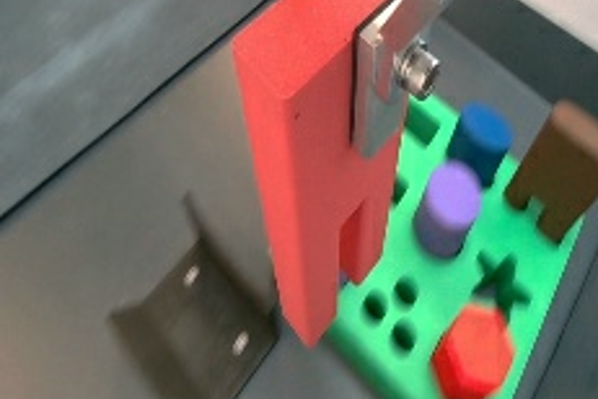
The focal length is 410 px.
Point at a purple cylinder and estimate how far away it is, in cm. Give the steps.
Position in the image: (449, 205)
Endpoints: (424, 200), (472, 219)
Span in pixels = √((472 - 424)² + (219 - 200)²) = 52 px
Actual span ≈ 4.3 cm
Depth = focal length × actual span / span in pixels = 410 × 4.3 / 52 = 33.9 cm
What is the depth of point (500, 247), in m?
0.397
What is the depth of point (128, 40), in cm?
49.9
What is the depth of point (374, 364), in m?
0.355
